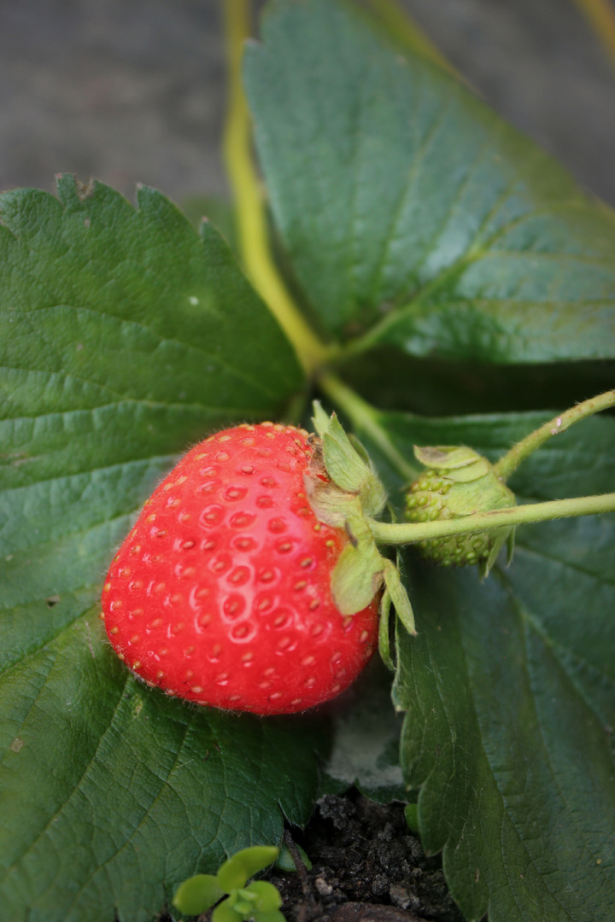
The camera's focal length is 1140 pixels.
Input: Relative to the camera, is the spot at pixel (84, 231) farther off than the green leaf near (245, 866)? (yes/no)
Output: Yes
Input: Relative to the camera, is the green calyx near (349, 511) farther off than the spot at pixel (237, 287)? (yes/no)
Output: No
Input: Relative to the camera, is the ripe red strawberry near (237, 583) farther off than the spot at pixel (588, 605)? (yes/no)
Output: No
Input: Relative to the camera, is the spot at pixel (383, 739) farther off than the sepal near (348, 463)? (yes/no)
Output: Yes
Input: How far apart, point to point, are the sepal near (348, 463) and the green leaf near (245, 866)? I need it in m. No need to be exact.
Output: 0.05 m
